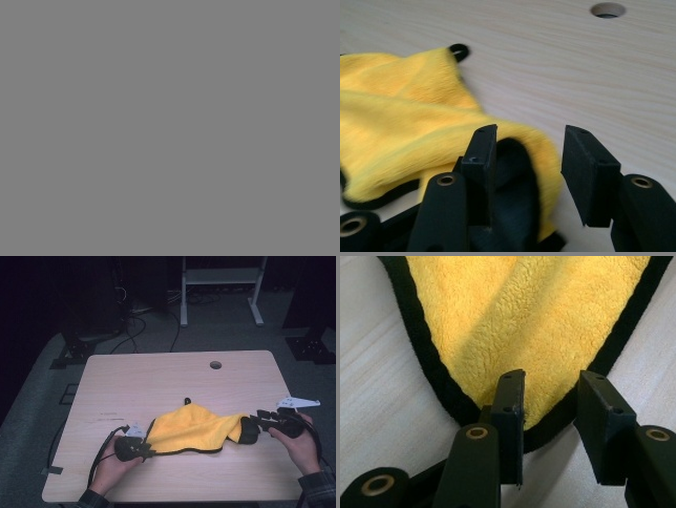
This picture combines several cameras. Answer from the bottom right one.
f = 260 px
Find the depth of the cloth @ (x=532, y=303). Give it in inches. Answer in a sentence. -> In this image, the depth of the cloth @ (x=532, y=303) is roughly 5.2 in.
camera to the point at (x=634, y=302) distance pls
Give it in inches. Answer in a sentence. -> In this image, the depth of the point at (x=634, y=302) is roughly 5.3 in.
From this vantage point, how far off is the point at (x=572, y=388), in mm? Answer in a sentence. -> Relative to the camera, the point at (x=572, y=388) sits at a depth of 120 mm.
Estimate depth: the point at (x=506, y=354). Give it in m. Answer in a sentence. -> In this image, the depth of the point at (x=506, y=354) is roughly 0.123 m.
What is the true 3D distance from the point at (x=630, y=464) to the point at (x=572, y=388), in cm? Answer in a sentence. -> The 3D distance between the point at (x=630, y=464) and the point at (x=572, y=388) comes to 5.6 cm.
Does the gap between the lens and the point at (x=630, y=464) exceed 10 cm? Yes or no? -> no
